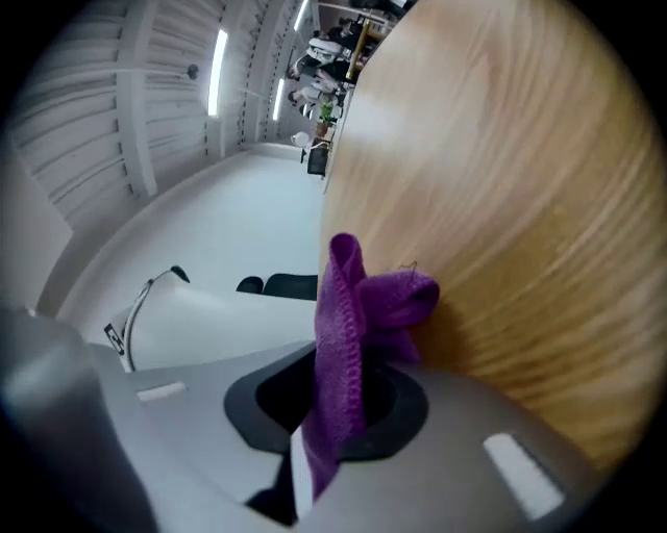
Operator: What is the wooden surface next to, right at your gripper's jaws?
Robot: A purple cloth
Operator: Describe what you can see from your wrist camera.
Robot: A purple cloth is held in the gripper beside a light wooden surface with visible grain. The view is turned sideways, showing a white room with long ceiling lights. People and some clutter are visible in the background.
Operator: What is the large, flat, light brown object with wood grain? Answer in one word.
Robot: Table
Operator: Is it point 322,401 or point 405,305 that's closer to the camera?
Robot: point 322,401
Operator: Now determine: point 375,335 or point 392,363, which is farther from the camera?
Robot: point 375,335
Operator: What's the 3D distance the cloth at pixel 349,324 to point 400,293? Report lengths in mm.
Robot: about 36 millimeters
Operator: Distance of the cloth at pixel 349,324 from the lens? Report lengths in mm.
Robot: about 72 millimeters
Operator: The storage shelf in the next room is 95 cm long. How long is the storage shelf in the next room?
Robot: 95 cm
